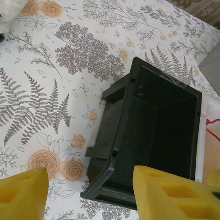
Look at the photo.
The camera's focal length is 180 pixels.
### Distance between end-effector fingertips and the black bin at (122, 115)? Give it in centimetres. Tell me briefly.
11.6cm away.

